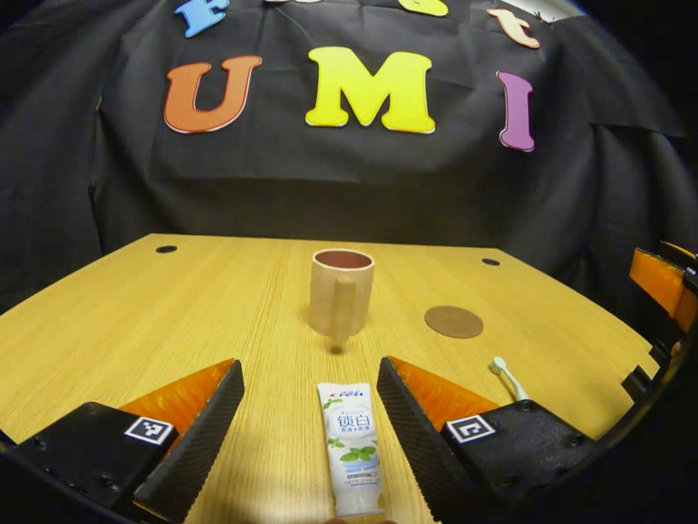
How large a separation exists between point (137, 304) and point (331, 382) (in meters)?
0.280

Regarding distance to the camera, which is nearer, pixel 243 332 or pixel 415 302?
pixel 243 332

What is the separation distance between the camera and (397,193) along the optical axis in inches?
25.86

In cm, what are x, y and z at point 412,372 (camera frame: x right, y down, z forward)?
(3.4, 6.3, 12.6)

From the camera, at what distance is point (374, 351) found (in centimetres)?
28.1

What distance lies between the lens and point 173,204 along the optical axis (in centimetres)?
58.8

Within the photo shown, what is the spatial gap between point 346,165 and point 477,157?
0.368m

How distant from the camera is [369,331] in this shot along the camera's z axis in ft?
1.038

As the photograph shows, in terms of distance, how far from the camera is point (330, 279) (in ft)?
0.915

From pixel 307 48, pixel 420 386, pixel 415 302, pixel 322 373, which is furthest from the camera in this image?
pixel 307 48

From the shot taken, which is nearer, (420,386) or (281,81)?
(420,386)

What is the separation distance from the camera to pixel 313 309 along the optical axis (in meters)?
0.303

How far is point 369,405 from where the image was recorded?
195mm

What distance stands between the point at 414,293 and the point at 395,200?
33.1cm

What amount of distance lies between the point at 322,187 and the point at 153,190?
454mm

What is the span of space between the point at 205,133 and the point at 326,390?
687 mm

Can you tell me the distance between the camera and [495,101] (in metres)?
0.574

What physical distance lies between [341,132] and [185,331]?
0.581 meters

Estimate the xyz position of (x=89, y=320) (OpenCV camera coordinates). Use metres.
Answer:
(-0.322, 0.091, 0.218)

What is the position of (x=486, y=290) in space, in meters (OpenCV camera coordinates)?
(0.259, 0.060, 0.463)

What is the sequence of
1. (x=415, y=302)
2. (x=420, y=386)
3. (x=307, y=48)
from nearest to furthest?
(x=420, y=386)
(x=415, y=302)
(x=307, y=48)

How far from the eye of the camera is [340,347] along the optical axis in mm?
284
